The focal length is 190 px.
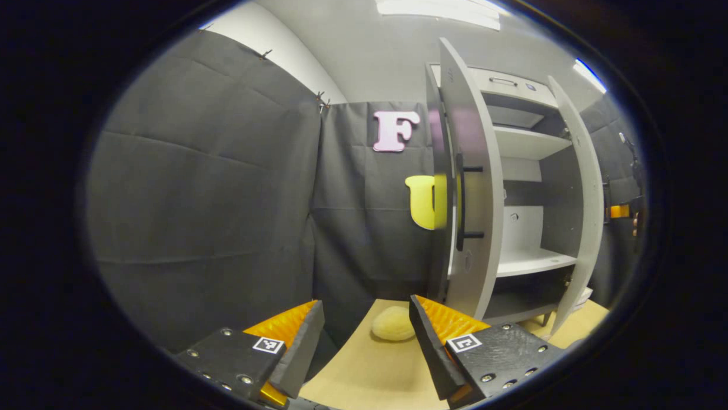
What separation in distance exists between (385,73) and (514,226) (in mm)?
2642

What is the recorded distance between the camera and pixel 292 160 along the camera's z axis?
2.983 feet

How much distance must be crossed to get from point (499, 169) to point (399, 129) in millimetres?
1035

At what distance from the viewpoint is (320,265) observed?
1.001 meters

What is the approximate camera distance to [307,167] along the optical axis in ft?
3.402

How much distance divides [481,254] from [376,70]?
2.816m

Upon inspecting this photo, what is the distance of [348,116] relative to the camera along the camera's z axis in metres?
1.162

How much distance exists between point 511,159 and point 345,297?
117.9 cm

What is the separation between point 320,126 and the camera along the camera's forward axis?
117.1 cm

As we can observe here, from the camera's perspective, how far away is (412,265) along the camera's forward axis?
3.033ft

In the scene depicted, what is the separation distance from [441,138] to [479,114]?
0.915 ft

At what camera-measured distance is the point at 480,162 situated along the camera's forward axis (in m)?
0.224

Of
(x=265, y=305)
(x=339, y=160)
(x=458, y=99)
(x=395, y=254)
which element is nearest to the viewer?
(x=458, y=99)

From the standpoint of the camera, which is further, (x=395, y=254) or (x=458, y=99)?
(x=395, y=254)

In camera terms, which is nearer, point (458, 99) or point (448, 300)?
point (458, 99)

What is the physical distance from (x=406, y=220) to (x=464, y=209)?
76.0cm

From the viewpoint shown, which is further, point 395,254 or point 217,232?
point 395,254

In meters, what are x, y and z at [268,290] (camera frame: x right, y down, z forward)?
(-0.418, 0.425, 0.669)

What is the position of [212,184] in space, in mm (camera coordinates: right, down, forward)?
(-518, -82, 488)

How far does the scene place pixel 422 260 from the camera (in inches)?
36.00

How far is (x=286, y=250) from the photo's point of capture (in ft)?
2.703

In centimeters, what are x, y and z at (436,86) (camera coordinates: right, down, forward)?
(22.9, -42.5, 44.9)

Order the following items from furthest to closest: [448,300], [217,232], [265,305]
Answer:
[265,305] > [217,232] > [448,300]
